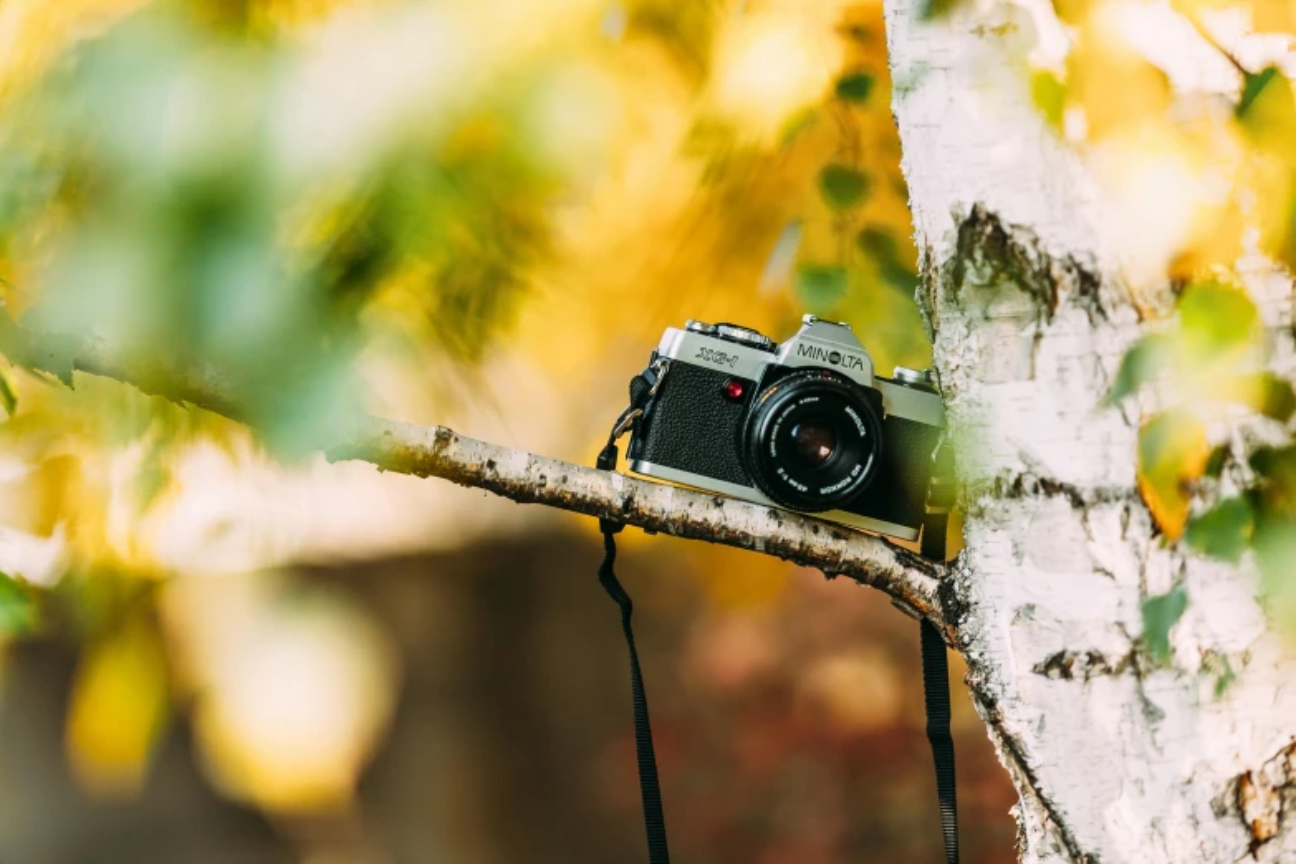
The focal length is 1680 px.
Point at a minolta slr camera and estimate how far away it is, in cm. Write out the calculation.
Position in the image: (792, 424)
Edge pixels: (652, 394), (934, 454)
Span in pixels = sqrt((934 - 652)^2 + (454 - 394)^2) = 288 px
Physical span ≈ 12.8 cm
Depth = focal length * physical span / span in pixels = 1680 * 12.8 / 288 = 74.7 cm
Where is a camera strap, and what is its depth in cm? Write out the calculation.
Position in the image: (936, 649)
Edge pixels: (942, 437), (945, 861)
Span in pixels = sqrt((945 - 942)^2 + (861 - 437)^2) = 424 px
Physical span ≈ 17.9 cm
Depth = focal length * physical span / span in pixels = 1680 * 17.9 / 424 = 70.9 cm
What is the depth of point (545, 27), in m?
0.64
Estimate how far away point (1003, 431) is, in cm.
63.2
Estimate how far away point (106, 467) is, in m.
0.75
